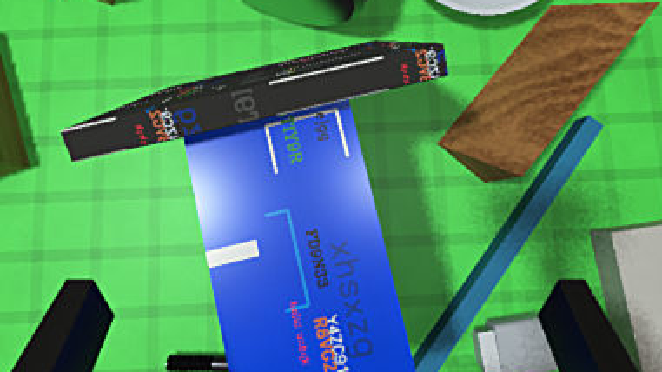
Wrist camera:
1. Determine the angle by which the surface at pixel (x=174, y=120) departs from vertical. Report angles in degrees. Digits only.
68
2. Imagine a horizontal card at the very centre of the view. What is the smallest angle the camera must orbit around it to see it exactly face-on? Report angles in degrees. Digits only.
3
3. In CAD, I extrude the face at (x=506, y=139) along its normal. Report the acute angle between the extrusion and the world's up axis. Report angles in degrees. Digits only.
56
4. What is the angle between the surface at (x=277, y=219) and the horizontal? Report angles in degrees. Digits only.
0
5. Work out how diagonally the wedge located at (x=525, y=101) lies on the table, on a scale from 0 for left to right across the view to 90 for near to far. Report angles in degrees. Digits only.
50
